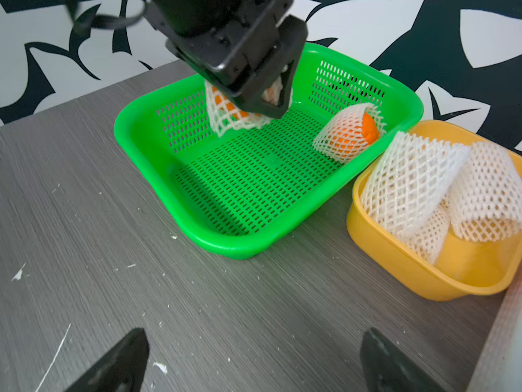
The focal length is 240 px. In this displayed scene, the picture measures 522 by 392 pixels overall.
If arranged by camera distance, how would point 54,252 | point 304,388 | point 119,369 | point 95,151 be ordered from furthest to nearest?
point 95,151 → point 54,252 → point 304,388 → point 119,369

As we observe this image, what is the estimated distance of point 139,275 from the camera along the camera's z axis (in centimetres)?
27.6

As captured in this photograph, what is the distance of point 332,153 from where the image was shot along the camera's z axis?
0.371 metres

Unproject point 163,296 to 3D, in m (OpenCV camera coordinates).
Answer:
(-0.110, 0.106, 0.262)

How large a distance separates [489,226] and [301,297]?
22.5 centimetres

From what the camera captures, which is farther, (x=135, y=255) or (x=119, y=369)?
(x=135, y=255)

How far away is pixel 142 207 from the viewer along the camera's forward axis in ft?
1.098

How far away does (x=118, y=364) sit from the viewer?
69mm

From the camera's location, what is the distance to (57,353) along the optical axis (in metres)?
0.226

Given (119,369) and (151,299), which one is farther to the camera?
(151,299)

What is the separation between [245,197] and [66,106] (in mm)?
428

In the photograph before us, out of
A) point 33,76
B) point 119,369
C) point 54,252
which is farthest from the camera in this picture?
point 33,76

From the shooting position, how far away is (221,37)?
0.477ft

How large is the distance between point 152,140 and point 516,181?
0.440 m

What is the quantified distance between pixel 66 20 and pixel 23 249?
430 mm

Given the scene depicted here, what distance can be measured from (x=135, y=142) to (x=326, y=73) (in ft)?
1.109

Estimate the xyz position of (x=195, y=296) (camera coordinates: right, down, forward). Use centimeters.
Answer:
(-7.5, 10.6, 26.3)

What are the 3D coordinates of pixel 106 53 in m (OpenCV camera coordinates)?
(-0.352, -0.303, 0.544)

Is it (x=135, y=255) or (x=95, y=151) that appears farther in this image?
(x=95, y=151)

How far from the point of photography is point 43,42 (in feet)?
1.521

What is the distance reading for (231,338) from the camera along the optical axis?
239 millimetres

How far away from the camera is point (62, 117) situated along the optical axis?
0.456 meters

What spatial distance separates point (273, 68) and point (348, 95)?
307 millimetres
